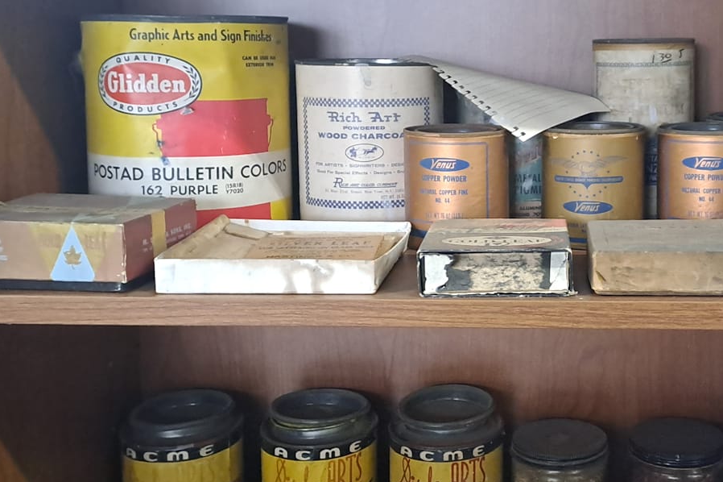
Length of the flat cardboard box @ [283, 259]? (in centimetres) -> 12.3 cm
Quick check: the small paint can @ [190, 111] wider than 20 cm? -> No
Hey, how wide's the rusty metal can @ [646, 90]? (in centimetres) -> 5.4 cm
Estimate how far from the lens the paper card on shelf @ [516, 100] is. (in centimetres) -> 97.4 cm
